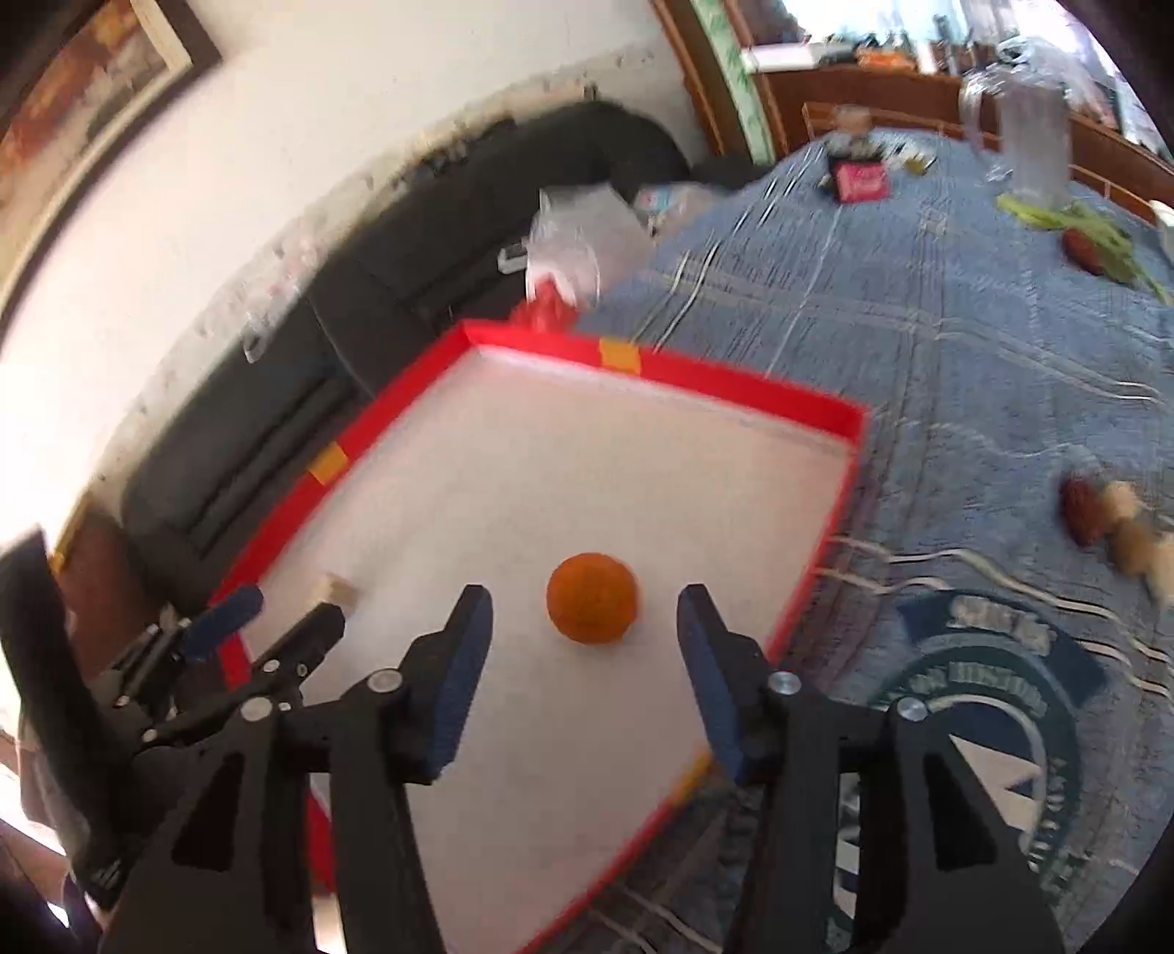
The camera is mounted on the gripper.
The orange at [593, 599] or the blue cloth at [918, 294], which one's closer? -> the orange
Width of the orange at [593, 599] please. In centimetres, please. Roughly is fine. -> 3 cm
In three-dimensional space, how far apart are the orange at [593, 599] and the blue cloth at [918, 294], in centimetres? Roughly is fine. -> 26 cm
